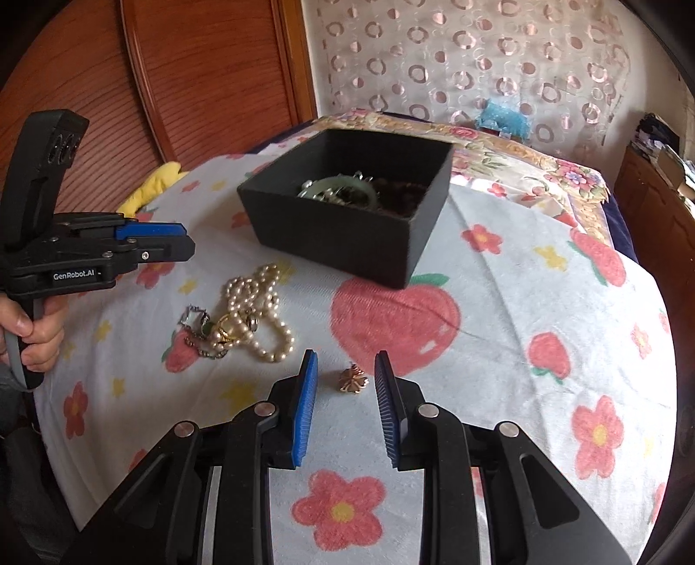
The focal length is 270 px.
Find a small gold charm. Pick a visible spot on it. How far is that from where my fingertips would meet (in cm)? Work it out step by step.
Where the fingertips would meet: at (348, 366), depth ≈ 12.9 cm
Small gold charm: at (353, 379), depth ≈ 13.2 cm
Ahead = object depth - fingertip depth = 13.2 - 12.9 = 0.3 cm
Right of the fingertips ≈ 0.2 cm
Down from the fingertips ≈ 0.8 cm
Straight-line distance = sqrt(ahead^2 + right^2 + down^2) = sqrt(0.3^2 + 0.2^2 + 0.8^2) = 0.9 cm
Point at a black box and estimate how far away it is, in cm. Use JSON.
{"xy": [380, 248], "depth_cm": 14.8}
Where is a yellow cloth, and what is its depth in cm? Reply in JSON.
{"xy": [170, 171], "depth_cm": 50.8}
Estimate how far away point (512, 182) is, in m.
0.742
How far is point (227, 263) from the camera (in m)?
0.205
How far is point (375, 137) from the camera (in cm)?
21.3
